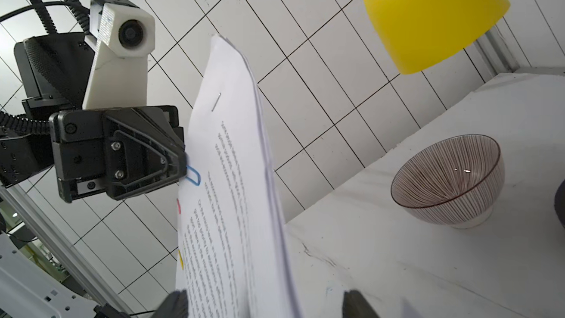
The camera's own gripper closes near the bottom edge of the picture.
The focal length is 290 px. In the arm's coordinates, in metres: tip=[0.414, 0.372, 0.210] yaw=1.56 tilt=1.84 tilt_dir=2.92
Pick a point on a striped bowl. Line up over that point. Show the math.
Striped bowl: pixel (447, 185)
Spot straight below the gripper: (272, 311)
Error right in the image ≈ 0.157 m
Error up in the image ≈ 0.255 m
Image right, in the arm's axes = (cos(yaw), sin(yaw)) = (cos(1.56), sin(1.56)) = (0.011, 1.000)
Image up, in the arm's axes = (-sin(yaw), cos(yaw)) = (-1.000, 0.011)
Move = error right × image right + error up × image up = 0.157 × (0.011, 1.000) + 0.255 × (-1.000, 0.011) = (-0.253, 0.160) m
Target = tip + move = (0.414, 0.372) + (-0.253, 0.160) = (0.161, 0.532) m
Distance to move = √((-0.253)² + 0.160²) = 0.299 m
Already lined up (within 0.02 m)? 0.299 ≥ 0.02, so no
